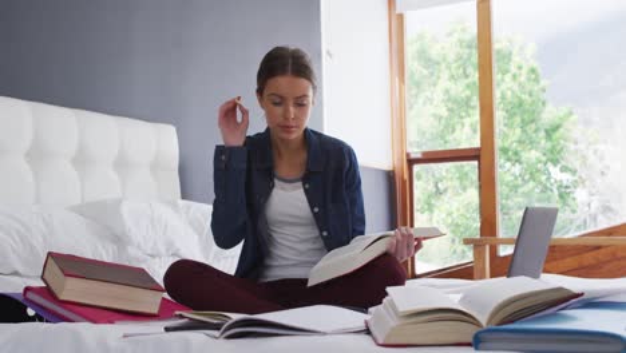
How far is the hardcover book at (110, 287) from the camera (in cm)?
156.6
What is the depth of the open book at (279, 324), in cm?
115.7
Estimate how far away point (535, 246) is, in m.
2.25
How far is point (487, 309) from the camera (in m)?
1.07
